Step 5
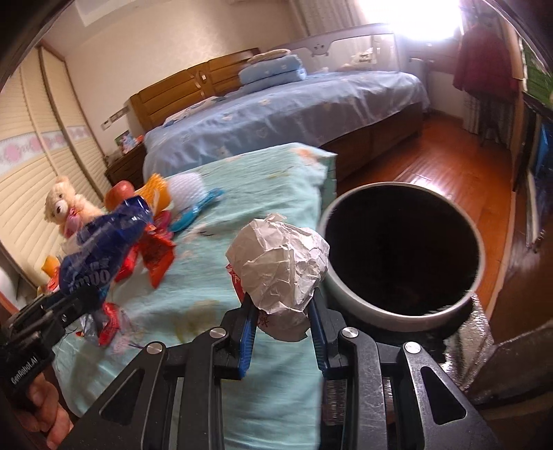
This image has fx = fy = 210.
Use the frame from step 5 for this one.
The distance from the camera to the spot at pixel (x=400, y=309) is 11.6 inches.
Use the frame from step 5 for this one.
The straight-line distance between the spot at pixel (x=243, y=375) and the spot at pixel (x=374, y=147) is 49.4 inches.
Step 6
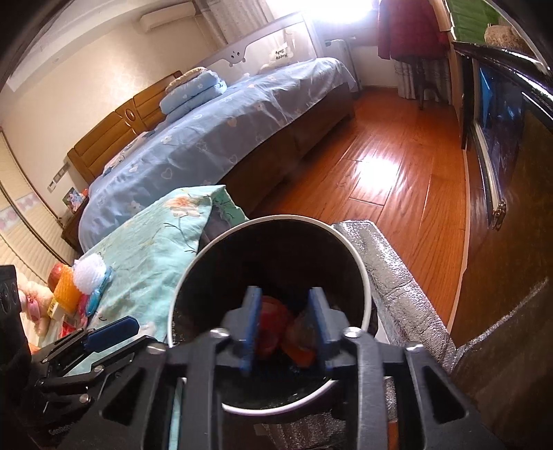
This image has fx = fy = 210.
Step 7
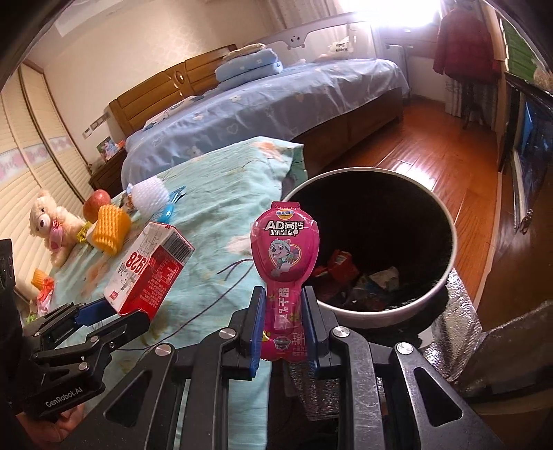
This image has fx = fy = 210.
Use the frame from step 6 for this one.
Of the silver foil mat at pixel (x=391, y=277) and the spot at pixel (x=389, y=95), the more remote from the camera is the spot at pixel (x=389, y=95).
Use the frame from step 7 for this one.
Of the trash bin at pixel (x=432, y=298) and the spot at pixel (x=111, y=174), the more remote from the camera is the spot at pixel (x=111, y=174).
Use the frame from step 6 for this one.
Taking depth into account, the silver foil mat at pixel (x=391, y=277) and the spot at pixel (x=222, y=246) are 12.7 inches apart.
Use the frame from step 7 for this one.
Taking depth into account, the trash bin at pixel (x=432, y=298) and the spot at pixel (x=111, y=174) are 98.5 inches apart.
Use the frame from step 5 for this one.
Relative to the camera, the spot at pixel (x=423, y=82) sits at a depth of 50.8 inches.
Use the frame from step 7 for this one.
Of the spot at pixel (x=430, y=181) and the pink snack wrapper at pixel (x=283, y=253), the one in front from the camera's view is the pink snack wrapper at pixel (x=283, y=253).
